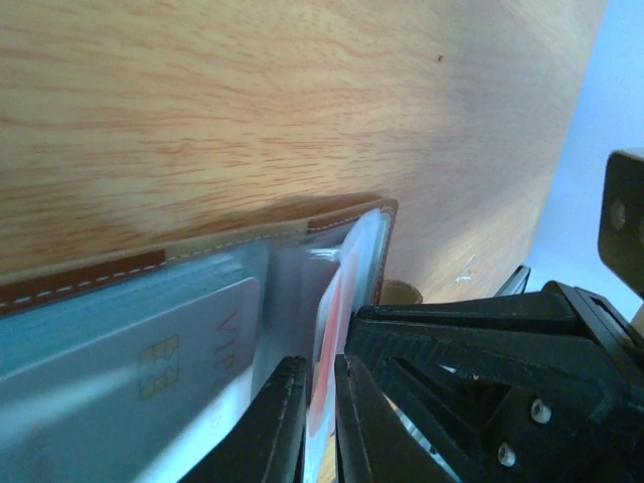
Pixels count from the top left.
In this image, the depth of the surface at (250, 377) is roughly 10.6 cm.
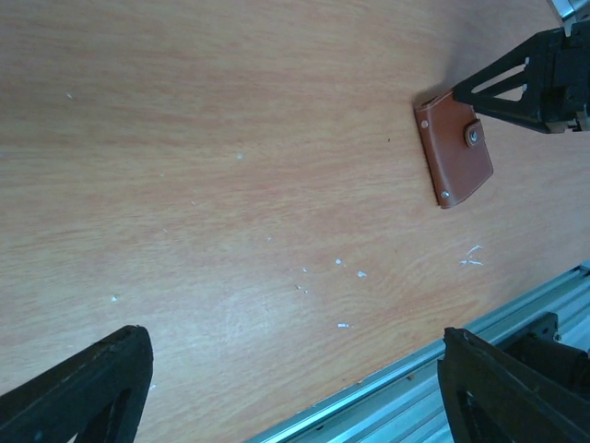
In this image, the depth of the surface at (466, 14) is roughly 36.7 cm.
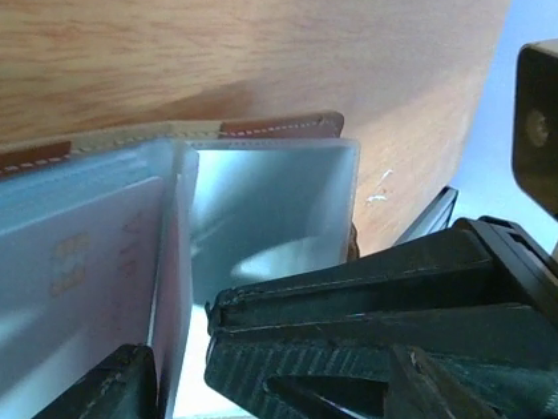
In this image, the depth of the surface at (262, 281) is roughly 15.5 cm.
